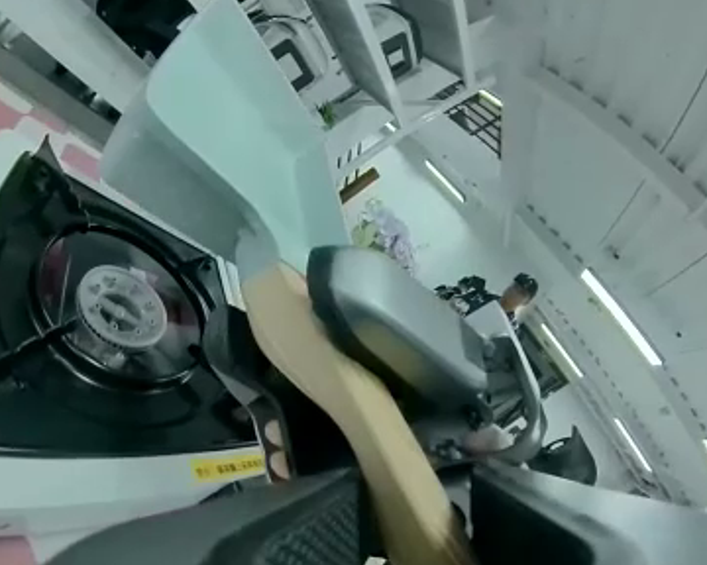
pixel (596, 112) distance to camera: 154.0 centimeters
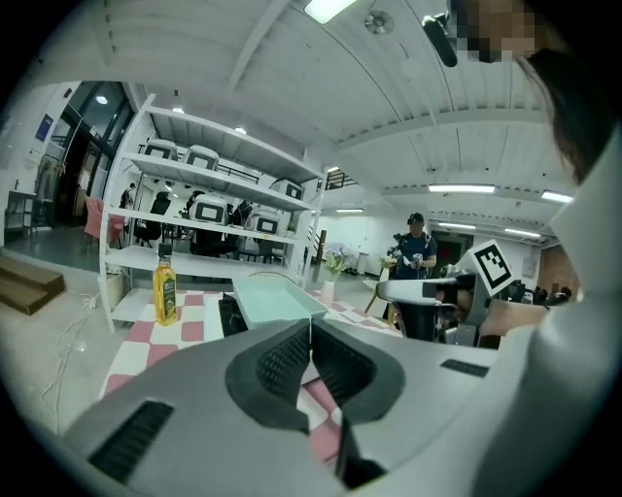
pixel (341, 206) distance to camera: 508.4 centimeters
